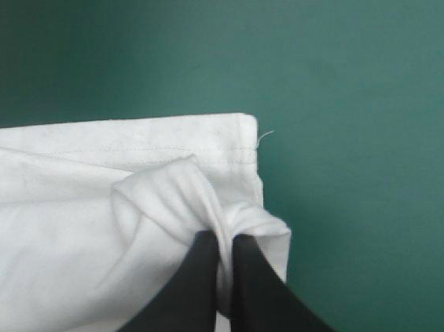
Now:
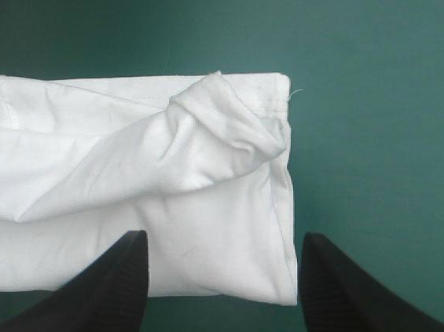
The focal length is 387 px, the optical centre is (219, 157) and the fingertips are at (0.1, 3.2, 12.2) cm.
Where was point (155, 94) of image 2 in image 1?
[84, 146]
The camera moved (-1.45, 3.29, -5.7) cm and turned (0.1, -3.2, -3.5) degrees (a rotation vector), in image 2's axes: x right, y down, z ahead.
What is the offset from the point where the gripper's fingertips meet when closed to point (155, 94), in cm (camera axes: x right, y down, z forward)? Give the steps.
Same point in image 1: (84, 146)
Lens distortion: small
Corrected for the turn = (84, 146) rotated by (-0.1, 3.2, 3.5) degrees = (109, 139)
Shift in x = 109 - 155 = -46 px
Pixels from centre = 109 - 219 = -110 px
Depth = (focal length × move right - pixels from centre × move ahead) / shift = (387 × (-1.45) - (-110) × (-5.7)) / (-46) = (-561.15 - 627) / (-46) = -1188.15 / (-46) = 25.8 cm
Right of the camera = (x - centre x) × depth / focal length = (155 - 219) × 25.8 / 387 = -4.3 cm
Down from the camera = (y - centre y) × depth / focal length = (94 - 157) × 25.8 / 387 = -4.2 cm
Offset = (right, down, depth) - fingertips = (-4.3, -4.2, 25.8) - (0.1, 3.2, 12.2) = (-4.4, -7.4, 13.6) cm
If I closed now, would that point be between the fingertips? no
